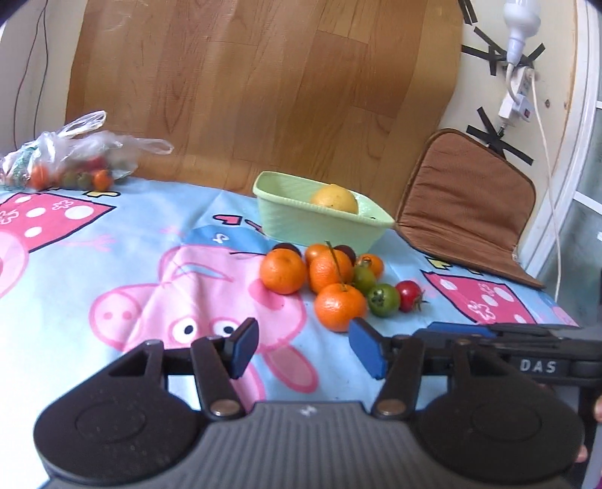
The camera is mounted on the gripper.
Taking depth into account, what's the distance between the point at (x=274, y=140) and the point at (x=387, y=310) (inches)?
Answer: Around 14.4 inches, point to point.
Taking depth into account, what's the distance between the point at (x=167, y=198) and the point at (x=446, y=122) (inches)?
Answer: Around 20.2 inches, point to point.
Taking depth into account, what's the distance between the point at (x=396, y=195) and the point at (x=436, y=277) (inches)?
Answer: Around 9.3 inches, point to point.
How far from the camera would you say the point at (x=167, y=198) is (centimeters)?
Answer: About 35.0 centimeters.
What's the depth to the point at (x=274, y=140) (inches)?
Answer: That's 18.2 inches.
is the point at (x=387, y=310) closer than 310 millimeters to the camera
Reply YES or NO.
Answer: YES
